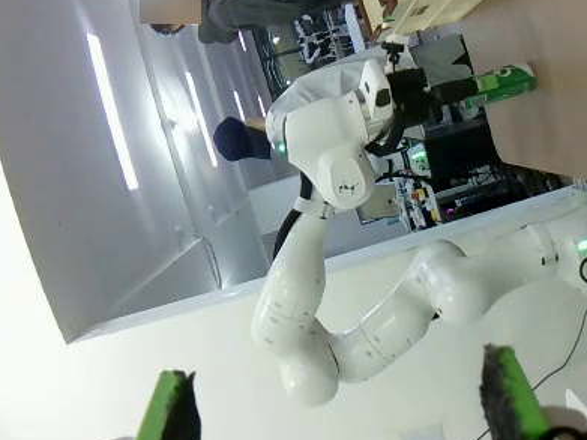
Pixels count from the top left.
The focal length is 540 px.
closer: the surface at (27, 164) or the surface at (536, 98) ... The surface at (536, 98).
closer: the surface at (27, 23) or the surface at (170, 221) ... The surface at (27, 23).
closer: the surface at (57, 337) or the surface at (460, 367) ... The surface at (460, 367).
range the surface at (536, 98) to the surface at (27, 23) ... 9.0 feet.
